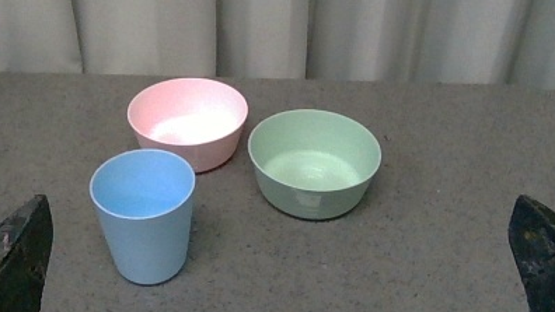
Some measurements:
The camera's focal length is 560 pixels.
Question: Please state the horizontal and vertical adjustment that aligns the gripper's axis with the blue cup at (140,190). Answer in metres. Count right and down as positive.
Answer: [-0.076, 0.230]

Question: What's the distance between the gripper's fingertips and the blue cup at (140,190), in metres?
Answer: 0.364

